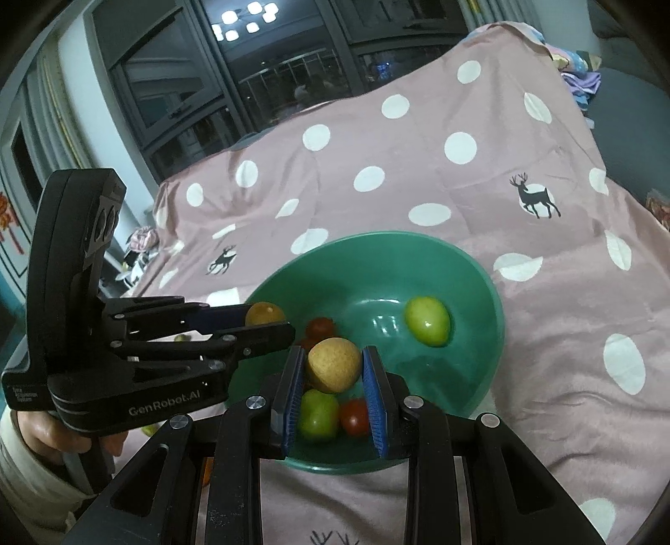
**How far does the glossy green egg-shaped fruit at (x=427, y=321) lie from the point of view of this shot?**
203 millimetres

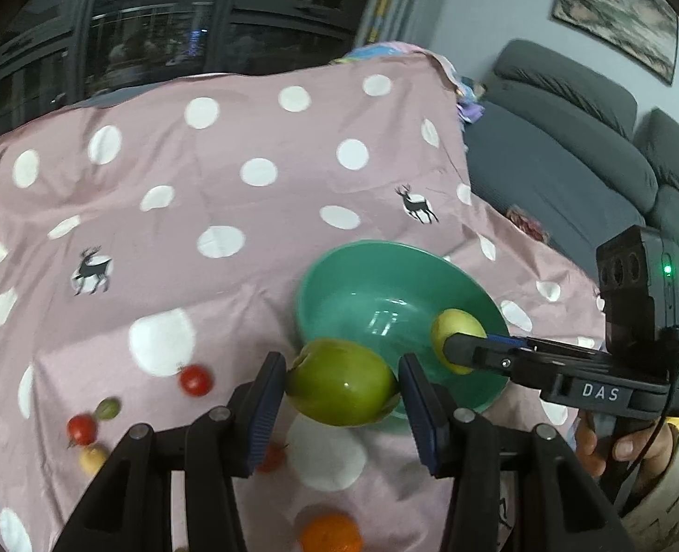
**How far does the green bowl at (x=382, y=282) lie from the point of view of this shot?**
338 millimetres

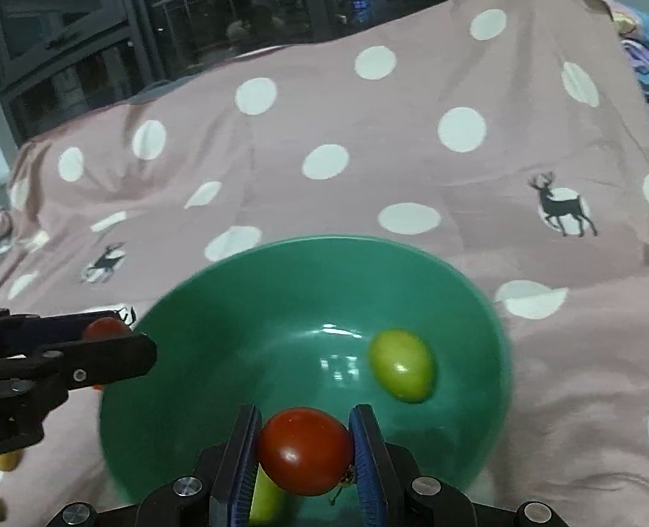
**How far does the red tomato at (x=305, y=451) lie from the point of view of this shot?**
97 millimetres

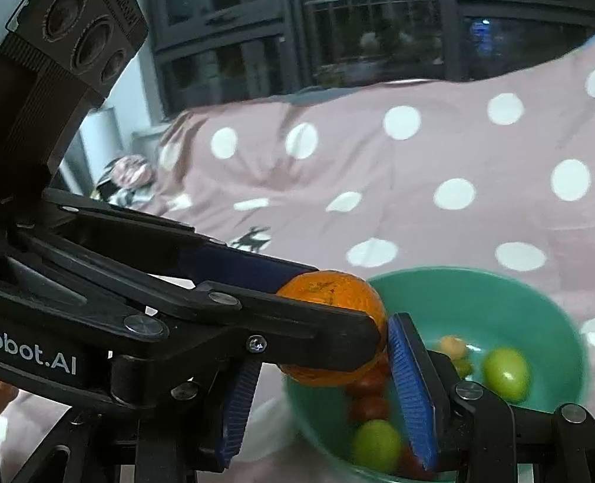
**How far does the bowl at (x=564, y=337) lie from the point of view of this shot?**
203 millimetres

